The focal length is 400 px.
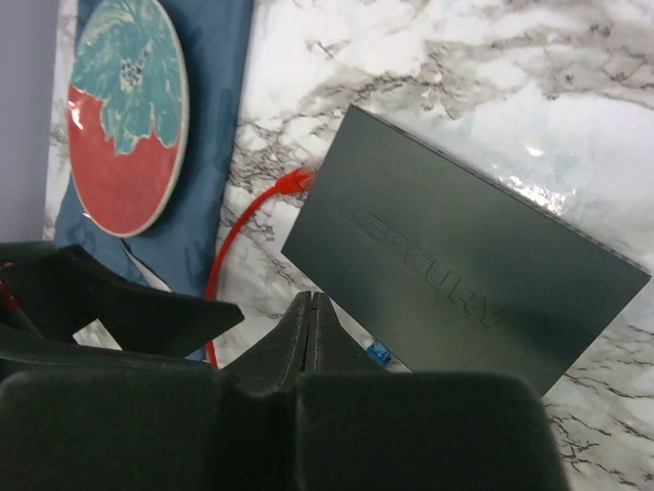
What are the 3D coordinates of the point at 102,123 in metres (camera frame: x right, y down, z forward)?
(-0.233, -0.128, 0.408)

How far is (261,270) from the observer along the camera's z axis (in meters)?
0.302

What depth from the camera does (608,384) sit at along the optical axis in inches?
6.96

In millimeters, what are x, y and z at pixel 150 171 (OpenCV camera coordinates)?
(-161, -69, 360)

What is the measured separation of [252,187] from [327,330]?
8.57 inches

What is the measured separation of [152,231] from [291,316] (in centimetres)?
29.4

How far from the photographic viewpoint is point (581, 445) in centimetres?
18.4

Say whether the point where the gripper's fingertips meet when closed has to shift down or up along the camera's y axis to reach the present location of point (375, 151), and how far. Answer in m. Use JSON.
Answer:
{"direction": "up", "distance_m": 0.070}

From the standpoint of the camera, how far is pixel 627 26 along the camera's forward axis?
0.166 m

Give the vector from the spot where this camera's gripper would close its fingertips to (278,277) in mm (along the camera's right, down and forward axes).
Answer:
(-31, 2, 143)

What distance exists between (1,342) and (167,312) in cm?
10.1

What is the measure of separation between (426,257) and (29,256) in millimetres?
233

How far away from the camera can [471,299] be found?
0.185 meters

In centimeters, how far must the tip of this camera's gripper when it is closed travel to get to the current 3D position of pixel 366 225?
7.9

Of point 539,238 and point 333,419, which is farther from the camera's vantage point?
point 539,238

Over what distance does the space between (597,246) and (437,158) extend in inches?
3.03

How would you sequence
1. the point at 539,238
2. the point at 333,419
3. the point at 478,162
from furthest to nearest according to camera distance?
the point at 478,162
the point at 539,238
the point at 333,419

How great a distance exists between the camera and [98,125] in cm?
41.2

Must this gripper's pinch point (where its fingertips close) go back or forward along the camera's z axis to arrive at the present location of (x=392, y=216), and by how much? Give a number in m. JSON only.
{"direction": "forward", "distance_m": 0.058}

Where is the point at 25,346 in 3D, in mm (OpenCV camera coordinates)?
(-121, 39, 158)

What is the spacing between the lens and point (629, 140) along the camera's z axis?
16.8cm

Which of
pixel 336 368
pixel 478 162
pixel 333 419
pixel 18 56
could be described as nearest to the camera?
pixel 333 419

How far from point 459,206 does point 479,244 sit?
20mm

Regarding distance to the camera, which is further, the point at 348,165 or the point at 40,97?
the point at 40,97

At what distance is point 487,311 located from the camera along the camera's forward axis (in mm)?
181

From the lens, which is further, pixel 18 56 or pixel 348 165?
pixel 18 56

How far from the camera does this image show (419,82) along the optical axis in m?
0.221
